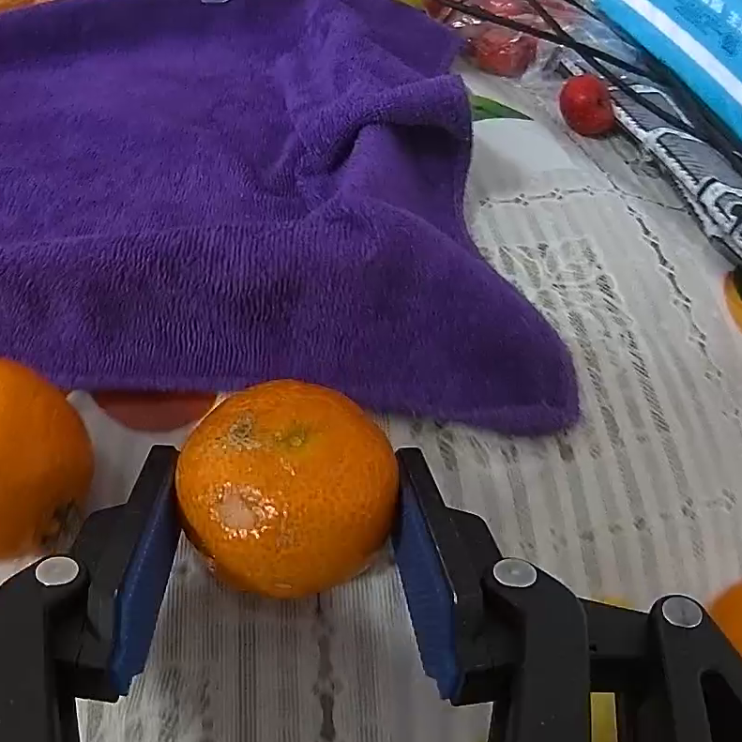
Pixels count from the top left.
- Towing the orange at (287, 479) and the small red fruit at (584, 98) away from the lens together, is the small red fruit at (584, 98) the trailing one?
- no
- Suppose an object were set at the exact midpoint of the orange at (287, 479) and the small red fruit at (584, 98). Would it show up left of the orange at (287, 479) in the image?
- no
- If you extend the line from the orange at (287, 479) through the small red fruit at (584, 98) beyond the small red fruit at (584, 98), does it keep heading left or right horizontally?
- right
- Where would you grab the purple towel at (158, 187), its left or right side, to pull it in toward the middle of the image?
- right
